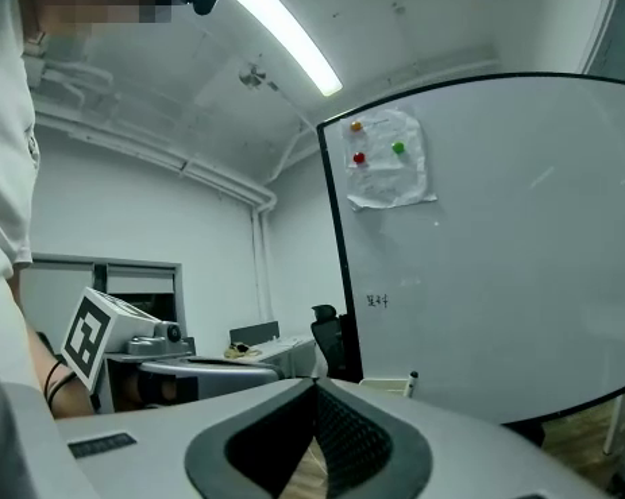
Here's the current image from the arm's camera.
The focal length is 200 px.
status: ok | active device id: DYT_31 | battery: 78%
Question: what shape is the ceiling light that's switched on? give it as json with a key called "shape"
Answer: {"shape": "long rectangular strip"}

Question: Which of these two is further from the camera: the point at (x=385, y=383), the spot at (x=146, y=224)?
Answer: the spot at (x=146, y=224)

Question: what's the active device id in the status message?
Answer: the active device id is DYT_31.

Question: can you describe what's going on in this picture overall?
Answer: it's an indoor room with pale walls, pipes running along the walls and a long bright light on the ceiling. a big board with a crinkled sheet pinned to it fills the right side, and there's a desk and a dark office chair in the back. someone in a light top is standing at the left edge, near a white block with a black and white square marker on it.

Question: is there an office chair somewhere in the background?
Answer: yes, there's a dark office chair near the desk at the back.

